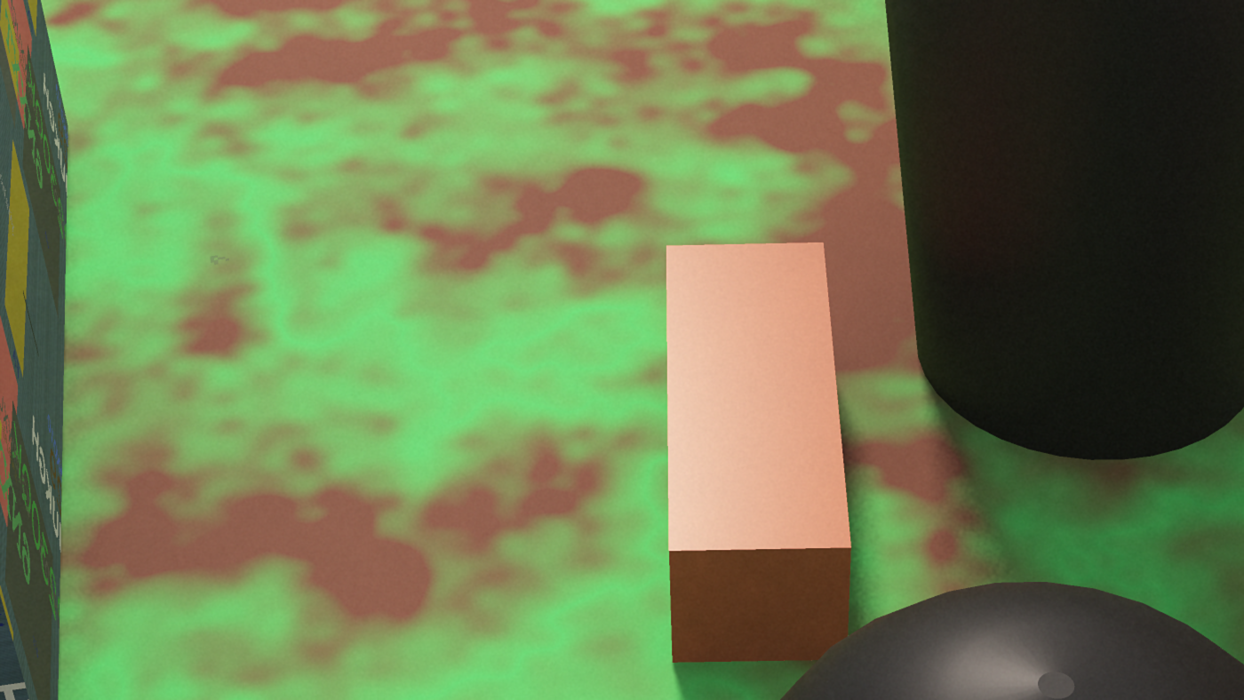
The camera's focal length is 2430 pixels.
1. Looking at this photo, is the block at (x=753, y=456) or the spot at pixel (x=130, y=202) farther from where the picture was taken? Tell me briefly.
The spot at pixel (x=130, y=202), it's more distant.
2. How far back from the lens is the spot at pixel (x=685, y=474)? Tell me briefly.
Close to 324 mm.
3. distance from camera to the spot at pixel (x=730, y=453)? Tell me briefly.
The spot at pixel (x=730, y=453) sits about 326 mm away.
4. Tell me if the spot at pixel (x=801, y=377) is farther away than the spot at pixel (x=293, y=107). (yes/no)
no
5. Not the pixel distance, the real one: how far is the spot at pixel (x=71, y=474) from the spot at pixel (x=801, y=377)? Tell me briefly.
I get 109 mm.
6. What depth does the camera see the spot at pixel (x=128, y=542) at? Tell me briefly.
The depth is 347 mm.
7. What distance separates the spot at pixel (x=71, y=474) from the camera? Tell me briefly.
Approximately 359 mm.
